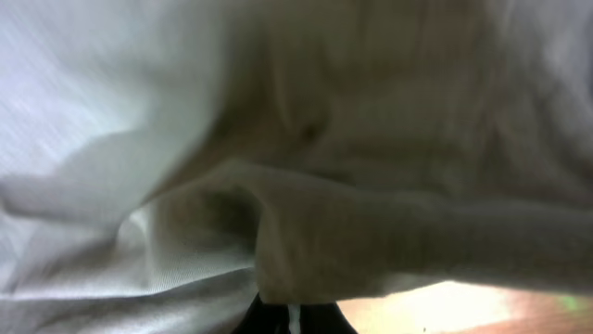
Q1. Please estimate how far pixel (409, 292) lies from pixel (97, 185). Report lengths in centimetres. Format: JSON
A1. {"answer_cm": 18.5}

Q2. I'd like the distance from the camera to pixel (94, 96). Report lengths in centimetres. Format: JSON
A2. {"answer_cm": 12.1}

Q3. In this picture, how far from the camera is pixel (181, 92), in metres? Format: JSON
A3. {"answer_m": 0.119}

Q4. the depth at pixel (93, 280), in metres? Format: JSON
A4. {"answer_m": 0.168}

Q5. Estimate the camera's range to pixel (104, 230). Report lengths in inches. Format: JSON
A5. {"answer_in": 6.4}

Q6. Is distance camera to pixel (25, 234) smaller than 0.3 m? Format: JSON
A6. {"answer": true}

